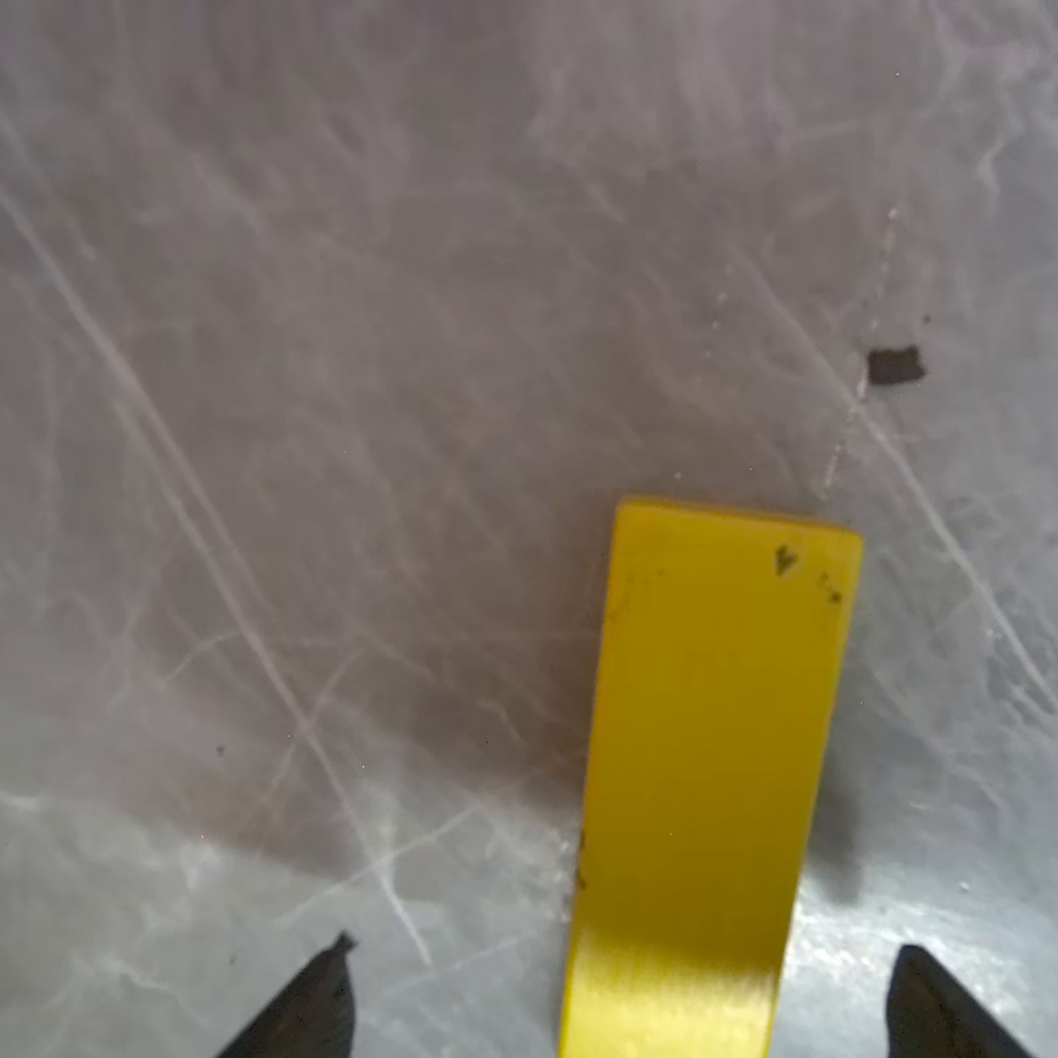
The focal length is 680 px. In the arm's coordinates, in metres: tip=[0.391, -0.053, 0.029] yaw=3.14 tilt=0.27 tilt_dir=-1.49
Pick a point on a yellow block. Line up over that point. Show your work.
Yellow block: pixel (710, 804)
Going straight down, the gripper lands at: (625, 984)
Gap right in the picture ≈ 0.011 m
Gap up in the picture ≈ 0.027 m
Picture right, in the arm's axes = (cos(yaw), sin(yaw)) = (cos(3.14), sin(3.14)) = (-1.000, 0.002)
Picture up, in the arm's axes = (-sin(yaw), cos(yaw)) = (-0.002, -1.000)
Move = gap right · picture right + gap up · picture up = 0.011 · (-1.000, 0.002) + 0.027 · (-0.002, -1.000) = (-0.011, -0.027) m
New position = tip + move = (0.391, -0.053) + (-0.011, -0.027) = (0.380, -0.080) m
Distance to move = √((-0.011)² + (-0.027)²) = 0.029 m
Lined up before moving (within 0.02 m)? 0.029 ≥ 0.02, so no
